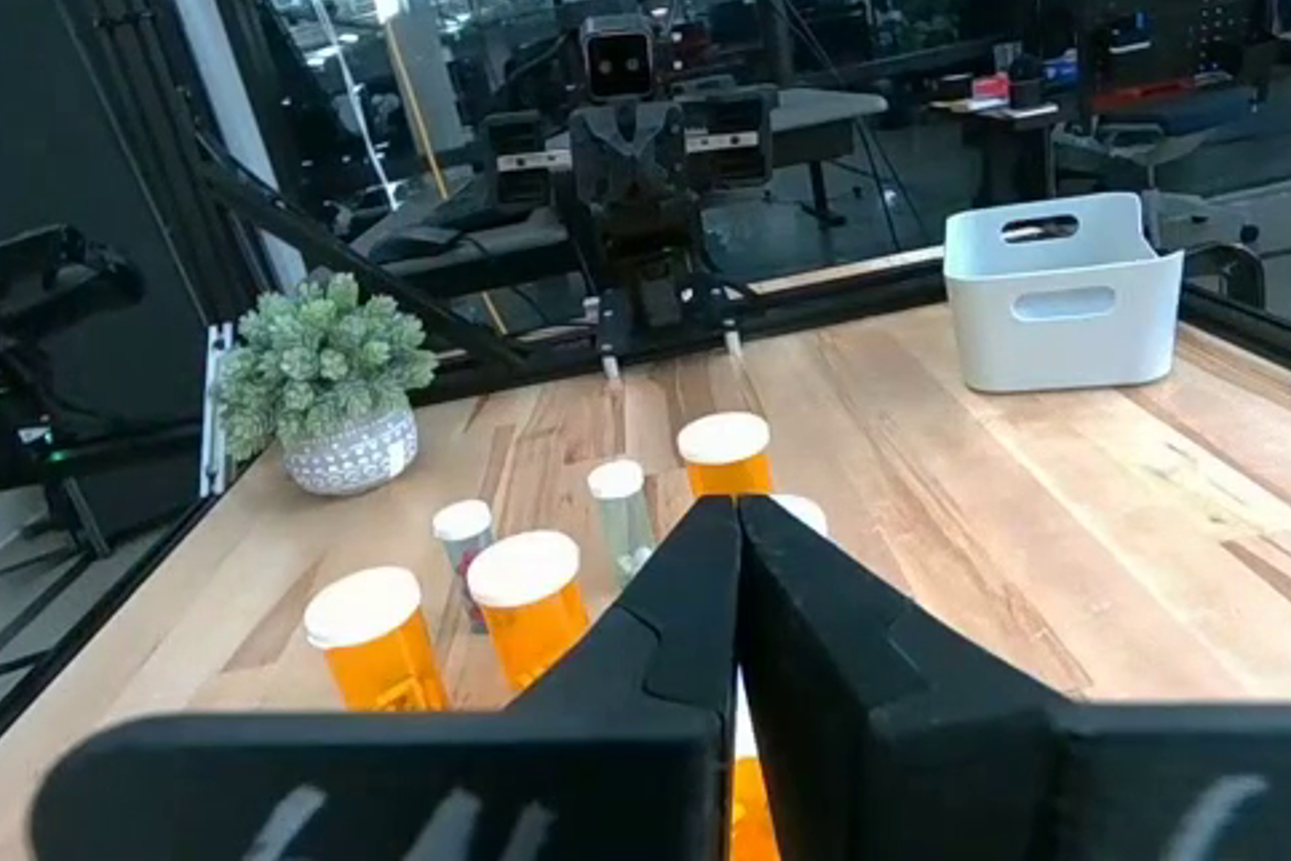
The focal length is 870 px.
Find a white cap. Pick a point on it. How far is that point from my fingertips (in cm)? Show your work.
Where the fingertips would meet: pixel (750, 529), depth ≈ 10.9 cm
White cap: pixel (522, 568), depth ≈ 35.2 cm
Ahead = object depth - fingertip depth = 35.2 - 10.9 = 24.3 cm
Right of the fingertips ≈ -6.9 cm
Down from the fingertips ≈ 5.7 cm
Straight-line distance = √(ahead² + right² + down²) = √(24.3² + (-6.9)² + 5.7²) = 25.9 cm
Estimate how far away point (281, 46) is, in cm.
347.0
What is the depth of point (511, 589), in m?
0.34
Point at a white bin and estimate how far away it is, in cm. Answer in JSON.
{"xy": [1062, 300], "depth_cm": 52.7}
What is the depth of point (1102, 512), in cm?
42.3
